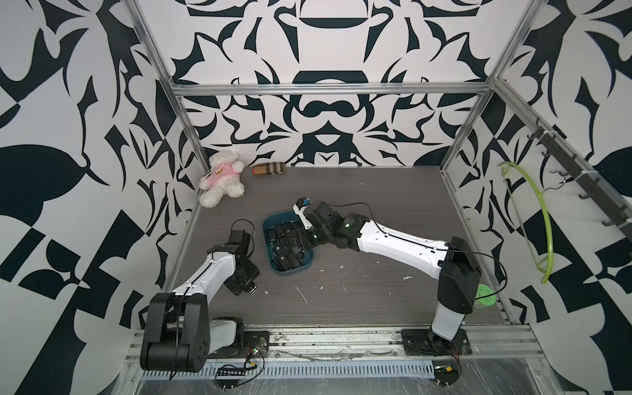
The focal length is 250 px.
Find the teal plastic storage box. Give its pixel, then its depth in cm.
(271, 219), 96.7 cm
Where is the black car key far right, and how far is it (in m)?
(288, 242), 0.708 m
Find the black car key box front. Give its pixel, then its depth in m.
(279, 262), 0.891 m
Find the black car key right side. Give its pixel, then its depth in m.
(303, 245), 0.699 m
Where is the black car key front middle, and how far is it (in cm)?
(272, 236), 96.2 cm
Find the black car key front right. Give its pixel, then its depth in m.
(295, 259), 0.907 m
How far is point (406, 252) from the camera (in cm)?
50.7
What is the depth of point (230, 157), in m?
1.146
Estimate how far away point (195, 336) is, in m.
0.414
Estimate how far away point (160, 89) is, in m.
0.910
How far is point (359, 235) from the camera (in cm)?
55.6
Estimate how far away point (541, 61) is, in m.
0.745
